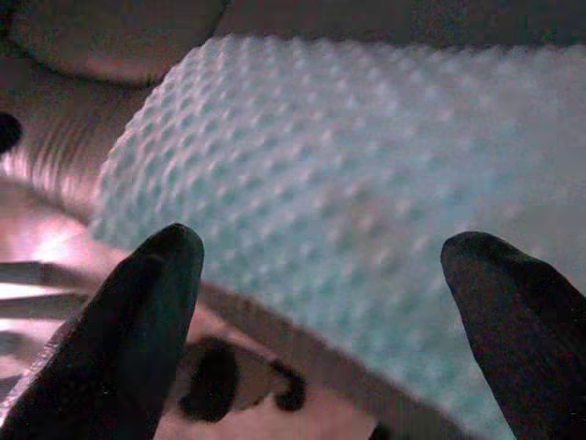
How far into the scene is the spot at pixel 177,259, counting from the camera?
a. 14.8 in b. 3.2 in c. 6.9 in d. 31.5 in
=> b.
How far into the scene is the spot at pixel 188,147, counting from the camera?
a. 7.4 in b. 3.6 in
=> a.
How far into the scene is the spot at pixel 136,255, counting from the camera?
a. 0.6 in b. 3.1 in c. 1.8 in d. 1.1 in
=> b.
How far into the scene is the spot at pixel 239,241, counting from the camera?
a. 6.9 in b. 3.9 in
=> a.
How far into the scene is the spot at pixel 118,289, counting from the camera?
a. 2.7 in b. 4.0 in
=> a.
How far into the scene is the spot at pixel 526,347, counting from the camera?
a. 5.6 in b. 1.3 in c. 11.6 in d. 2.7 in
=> d.
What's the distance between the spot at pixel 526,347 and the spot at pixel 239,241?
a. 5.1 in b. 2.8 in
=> a.
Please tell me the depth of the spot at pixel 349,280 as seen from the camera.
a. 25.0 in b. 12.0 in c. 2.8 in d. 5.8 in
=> d.
